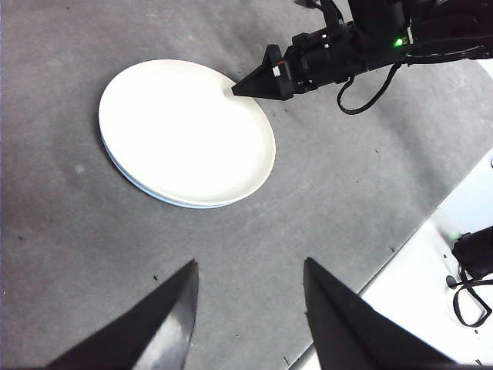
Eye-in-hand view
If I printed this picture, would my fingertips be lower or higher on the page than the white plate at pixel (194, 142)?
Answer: Lower.
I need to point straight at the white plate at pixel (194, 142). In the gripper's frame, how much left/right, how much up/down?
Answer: 70 mm left, 28 mm down.
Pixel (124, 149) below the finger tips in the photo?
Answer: Nope.
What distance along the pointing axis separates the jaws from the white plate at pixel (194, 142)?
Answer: About 304 mm.
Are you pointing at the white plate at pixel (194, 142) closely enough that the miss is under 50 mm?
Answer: Nope.
